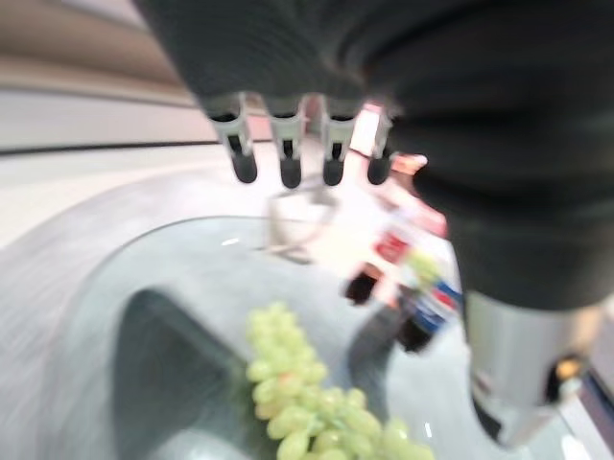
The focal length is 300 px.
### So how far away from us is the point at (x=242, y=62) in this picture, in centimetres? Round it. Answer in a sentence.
The point at (x=242, y=62) sits 8 centimetres from the camera.

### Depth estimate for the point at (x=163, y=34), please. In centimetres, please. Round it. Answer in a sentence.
The point at (x=163, y=34) has a depth from the camera of 6 centimetres.

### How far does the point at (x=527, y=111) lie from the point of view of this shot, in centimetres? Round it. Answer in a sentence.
From the lens, the point at (x=527, y=111) is about 4 centimetres away.

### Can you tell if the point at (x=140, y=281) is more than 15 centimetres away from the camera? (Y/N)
Y

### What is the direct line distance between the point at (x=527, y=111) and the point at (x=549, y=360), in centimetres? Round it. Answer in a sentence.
Between the point at (x=527, y=111) and the point at (x=549, y=360), the distance is 5 centimetres.

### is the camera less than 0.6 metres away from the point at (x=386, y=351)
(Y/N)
Y

